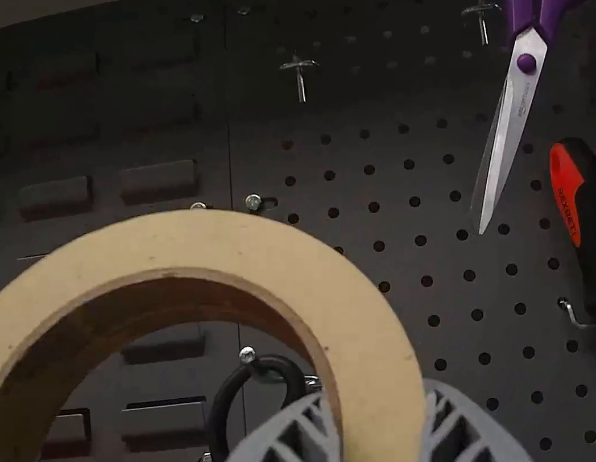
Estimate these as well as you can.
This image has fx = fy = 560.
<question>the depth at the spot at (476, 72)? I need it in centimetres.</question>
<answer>35.6 cm</answer>
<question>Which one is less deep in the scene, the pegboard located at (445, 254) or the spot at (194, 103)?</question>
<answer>the pegboard located at (445, 254)</answer>
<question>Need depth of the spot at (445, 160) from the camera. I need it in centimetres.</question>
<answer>34.0 cm</answer>
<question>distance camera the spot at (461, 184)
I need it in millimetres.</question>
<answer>333 mm</answer>
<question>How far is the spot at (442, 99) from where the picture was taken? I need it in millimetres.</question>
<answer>354 mm</answer>
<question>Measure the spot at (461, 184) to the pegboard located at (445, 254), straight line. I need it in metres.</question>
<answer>0.046 m</answer>
